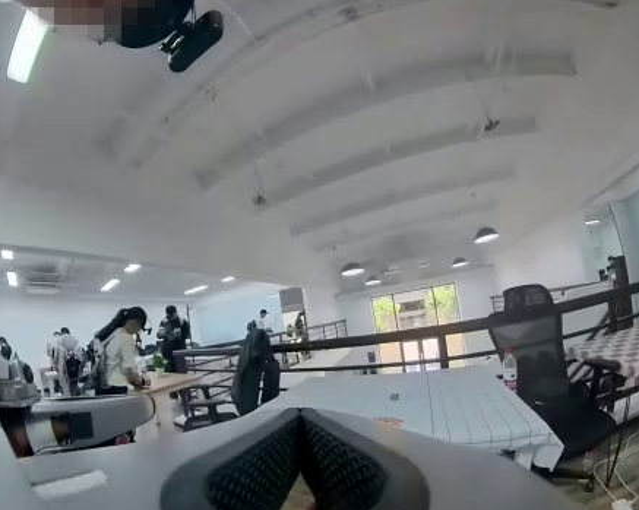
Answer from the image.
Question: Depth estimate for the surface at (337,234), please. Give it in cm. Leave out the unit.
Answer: 577.8

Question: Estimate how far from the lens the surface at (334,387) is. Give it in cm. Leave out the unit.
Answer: 115.7

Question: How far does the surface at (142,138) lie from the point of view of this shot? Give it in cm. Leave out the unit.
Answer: 195.5

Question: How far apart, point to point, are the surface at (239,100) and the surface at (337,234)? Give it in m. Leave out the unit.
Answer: 4.034

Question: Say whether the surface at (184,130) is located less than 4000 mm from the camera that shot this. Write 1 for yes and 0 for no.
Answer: 1

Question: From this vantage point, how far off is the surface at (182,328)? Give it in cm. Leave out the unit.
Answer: 306.6

